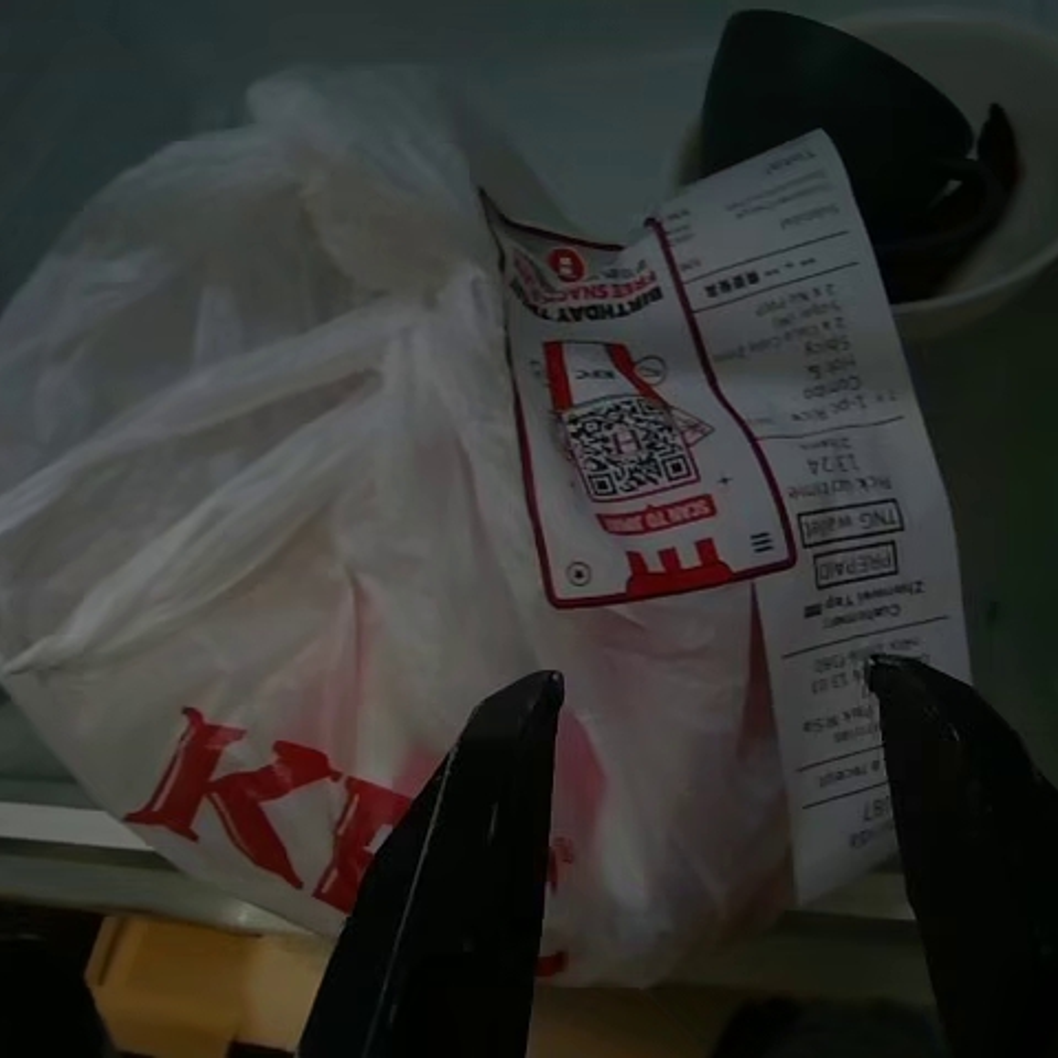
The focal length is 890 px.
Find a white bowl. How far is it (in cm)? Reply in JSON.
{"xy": [1037, 155], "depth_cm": 31.6}
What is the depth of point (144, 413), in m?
0.19
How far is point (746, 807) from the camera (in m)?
0.19
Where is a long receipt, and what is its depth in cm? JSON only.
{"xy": [761, 439], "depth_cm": 20.6}
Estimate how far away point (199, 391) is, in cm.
19.6
